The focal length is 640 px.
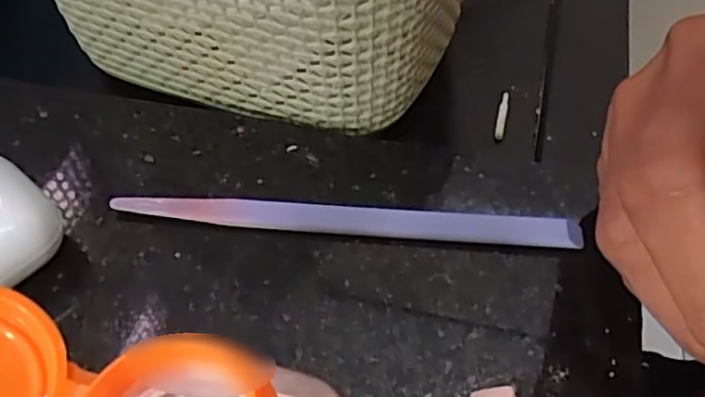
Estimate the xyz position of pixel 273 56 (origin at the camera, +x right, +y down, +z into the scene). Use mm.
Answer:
(-26, -47, 214)

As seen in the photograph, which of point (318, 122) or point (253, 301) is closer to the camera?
point (253, 301)

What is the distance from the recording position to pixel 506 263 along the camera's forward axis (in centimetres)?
18.2

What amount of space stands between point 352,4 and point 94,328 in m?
0.117

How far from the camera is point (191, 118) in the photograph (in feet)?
0.734

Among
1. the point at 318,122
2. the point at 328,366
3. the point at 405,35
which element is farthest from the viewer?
the point at 318,122

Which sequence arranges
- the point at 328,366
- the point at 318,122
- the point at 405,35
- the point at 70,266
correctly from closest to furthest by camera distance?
1. the point at 328,366
2. the point at 70,266
3. the point at 405,35
4. the point at 318,122

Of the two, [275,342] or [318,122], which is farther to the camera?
[318,122]

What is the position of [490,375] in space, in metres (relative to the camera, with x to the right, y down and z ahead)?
(0.035, 0.045, 0.160)

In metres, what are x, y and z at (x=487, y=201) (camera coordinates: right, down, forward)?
(0.042, 0.001, 0.197)

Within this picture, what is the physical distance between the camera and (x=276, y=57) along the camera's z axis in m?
0.213

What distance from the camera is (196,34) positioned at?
222 mm

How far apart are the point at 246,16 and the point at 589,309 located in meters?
0.138

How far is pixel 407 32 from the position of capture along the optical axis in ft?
0.682

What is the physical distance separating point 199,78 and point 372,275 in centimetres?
11.0

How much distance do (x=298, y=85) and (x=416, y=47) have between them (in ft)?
0.139

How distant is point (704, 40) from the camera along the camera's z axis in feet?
0.483

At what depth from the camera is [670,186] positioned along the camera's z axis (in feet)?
0.399

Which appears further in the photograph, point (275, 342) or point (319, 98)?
point (319, 98)

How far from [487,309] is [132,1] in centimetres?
16.0

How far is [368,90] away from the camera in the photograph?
0.716 ft

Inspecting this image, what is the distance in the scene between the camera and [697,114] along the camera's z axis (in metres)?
0.129

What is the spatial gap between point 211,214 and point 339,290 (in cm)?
4.7
